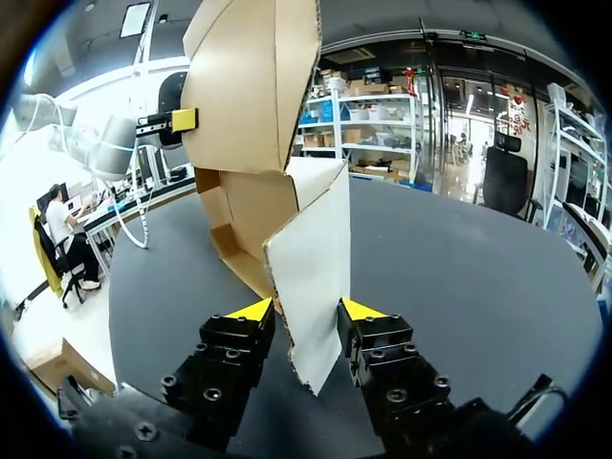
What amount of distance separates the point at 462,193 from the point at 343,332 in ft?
11.673

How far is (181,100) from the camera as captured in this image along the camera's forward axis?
18.3cm

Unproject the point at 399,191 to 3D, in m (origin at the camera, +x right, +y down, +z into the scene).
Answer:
(0.242, -0.101, 0.492)

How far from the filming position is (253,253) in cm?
26.7

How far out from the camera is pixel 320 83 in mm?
2888

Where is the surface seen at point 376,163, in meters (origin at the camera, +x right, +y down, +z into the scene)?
(1.013, -0.977, 2.772)

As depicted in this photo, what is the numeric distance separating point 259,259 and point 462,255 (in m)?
0.288

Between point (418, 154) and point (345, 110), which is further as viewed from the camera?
point (345, 110)

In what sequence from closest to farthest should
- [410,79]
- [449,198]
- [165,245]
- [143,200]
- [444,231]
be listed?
[444,231] < [165,245] < [449,198] < [143,200] < [410,79]

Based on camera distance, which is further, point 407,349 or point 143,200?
point 143,200

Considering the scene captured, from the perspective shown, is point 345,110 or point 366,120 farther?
point 345,110

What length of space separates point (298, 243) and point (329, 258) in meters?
0.027

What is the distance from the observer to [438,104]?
178.5cm

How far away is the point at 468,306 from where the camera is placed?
0.491ft

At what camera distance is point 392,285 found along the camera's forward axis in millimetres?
200

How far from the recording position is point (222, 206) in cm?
27.8

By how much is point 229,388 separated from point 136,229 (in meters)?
0.590

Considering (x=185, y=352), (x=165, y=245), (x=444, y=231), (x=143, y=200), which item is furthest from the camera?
(x=143, y=200)

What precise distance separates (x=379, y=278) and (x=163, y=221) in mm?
524

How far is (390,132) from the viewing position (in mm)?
2371

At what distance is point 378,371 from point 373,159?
3.100m

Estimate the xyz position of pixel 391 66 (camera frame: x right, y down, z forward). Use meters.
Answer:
(1.636, -3.200, 2.722)

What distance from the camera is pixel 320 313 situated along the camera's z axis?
93mm
